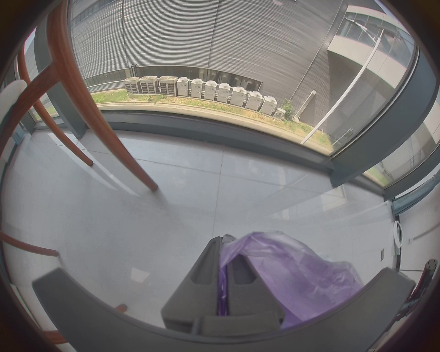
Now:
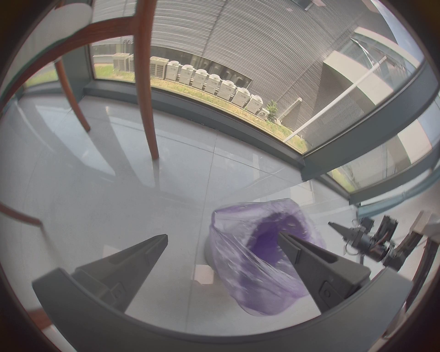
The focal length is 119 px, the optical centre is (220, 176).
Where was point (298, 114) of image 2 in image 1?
[314, 107]
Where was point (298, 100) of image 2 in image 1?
[312, 93]
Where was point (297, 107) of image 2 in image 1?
[312, 101]
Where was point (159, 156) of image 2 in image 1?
[158, 187]
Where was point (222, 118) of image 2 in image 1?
[227, 130]
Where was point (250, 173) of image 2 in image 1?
[267, 191]
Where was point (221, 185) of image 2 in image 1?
[232, 211]
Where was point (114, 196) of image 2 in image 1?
[118, 232]
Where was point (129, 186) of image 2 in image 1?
[131, 221]
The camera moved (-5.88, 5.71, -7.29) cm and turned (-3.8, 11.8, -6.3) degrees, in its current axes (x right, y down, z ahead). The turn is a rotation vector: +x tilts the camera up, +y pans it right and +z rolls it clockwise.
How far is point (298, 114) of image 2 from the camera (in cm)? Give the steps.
Same point in image 1: (314, 107)
Lens distortion: too large to triangulate
Estimated depth ≈ 49.8 cm
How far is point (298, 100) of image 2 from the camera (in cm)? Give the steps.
Same point in image 1: (312, 93)
Lens distortion: too large to triangulate
Estimated depth ≈ 43.7 cm
